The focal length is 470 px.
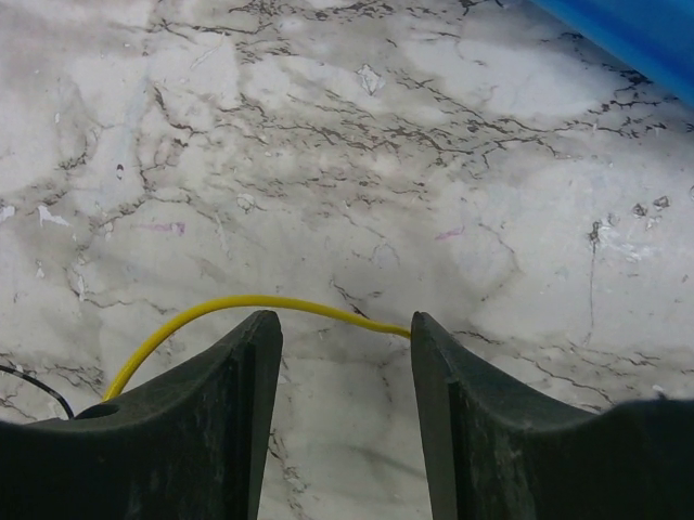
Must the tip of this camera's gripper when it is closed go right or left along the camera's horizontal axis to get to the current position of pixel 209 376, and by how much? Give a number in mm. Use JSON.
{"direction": "left", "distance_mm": 26}

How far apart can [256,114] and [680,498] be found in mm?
186

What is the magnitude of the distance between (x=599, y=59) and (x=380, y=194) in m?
0.089

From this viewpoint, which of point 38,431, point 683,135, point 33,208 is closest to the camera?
point 38,431

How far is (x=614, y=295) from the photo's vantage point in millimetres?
162

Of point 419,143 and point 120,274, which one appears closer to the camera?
point 419,143

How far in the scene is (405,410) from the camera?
183 millimetres

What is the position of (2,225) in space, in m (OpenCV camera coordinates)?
(-0.163, -0.016, 0.225)

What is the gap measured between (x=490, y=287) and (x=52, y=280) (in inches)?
7.68

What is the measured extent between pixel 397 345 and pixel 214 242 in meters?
0.087

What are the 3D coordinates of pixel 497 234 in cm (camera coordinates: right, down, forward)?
(5.5, -0.9, 17.0)

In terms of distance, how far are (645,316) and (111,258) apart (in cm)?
21.6

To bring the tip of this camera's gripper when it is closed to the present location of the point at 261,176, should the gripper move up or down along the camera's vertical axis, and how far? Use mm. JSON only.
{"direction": "up", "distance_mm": 54}

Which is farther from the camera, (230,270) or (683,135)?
(230,270)

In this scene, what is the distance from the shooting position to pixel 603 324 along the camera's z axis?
16.3cm

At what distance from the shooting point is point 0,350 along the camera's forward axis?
230mm

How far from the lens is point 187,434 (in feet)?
0.237

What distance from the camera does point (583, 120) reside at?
0.527 ft

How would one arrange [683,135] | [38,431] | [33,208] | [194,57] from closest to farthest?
1. [38,431]
2. [683,135]
3. [194,57]
4. [33,208]

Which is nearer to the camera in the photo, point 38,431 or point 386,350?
point 38,431

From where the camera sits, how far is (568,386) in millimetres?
167

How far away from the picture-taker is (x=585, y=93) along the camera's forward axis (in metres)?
0.160

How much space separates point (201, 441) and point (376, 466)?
12.6 cm

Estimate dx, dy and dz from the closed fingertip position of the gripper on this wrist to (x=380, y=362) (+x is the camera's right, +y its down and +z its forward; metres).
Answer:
(0.014, 0.020, 0.035)

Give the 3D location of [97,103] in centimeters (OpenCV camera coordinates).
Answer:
(-10.9, -6.9, 20.8)

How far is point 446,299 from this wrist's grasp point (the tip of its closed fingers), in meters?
0.047

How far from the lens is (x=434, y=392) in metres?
0.098
